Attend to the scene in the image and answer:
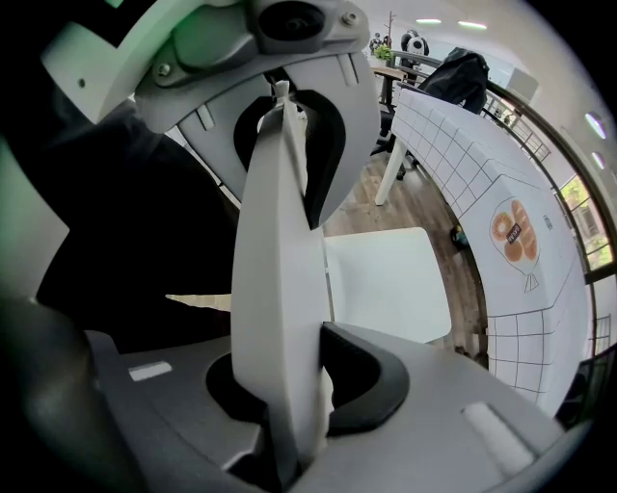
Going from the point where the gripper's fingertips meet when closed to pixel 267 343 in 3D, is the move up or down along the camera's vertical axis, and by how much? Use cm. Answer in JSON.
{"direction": "up", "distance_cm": 2.4}

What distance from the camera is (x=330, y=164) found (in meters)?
0.072

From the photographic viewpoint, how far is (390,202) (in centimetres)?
100.9

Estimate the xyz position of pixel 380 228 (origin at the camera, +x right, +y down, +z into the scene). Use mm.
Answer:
(495, -151, 946)

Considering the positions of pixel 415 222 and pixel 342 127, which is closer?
pixel 342 127

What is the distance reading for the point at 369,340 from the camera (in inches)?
2.58

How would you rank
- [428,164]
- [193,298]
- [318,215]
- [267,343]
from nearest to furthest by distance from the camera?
[267,343], [318,215], [428,164], [193,298]

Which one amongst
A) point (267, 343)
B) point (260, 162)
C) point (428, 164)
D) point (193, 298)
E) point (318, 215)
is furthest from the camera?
point (193, 298)

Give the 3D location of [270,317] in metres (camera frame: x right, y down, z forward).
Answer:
(-0.012, 0.021, 0.043)

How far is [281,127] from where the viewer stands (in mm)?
83

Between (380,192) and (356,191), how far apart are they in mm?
223

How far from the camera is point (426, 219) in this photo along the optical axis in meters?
0.941

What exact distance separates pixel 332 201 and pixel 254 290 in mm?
73

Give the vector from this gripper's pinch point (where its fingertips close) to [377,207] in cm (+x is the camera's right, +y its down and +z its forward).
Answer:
(51.8, -37.5, 89.9)

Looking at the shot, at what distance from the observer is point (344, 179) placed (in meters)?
0.081

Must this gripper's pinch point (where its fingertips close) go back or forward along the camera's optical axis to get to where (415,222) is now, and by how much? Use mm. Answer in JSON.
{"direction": "forward", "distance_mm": 829}

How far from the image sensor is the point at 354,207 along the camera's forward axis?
3.359ft

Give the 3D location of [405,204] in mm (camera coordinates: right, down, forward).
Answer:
(756, -361, 994)

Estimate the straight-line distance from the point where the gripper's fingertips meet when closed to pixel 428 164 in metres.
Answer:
0.632

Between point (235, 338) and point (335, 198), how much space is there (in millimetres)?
91

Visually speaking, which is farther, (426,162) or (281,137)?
(426,162)

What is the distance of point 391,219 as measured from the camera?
962 mm

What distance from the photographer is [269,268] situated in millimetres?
51

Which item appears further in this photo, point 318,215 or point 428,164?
point 428,164

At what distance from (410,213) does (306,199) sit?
1190 millimetres

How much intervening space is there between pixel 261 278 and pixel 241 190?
0.195ft

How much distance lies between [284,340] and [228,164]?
0.087 meters
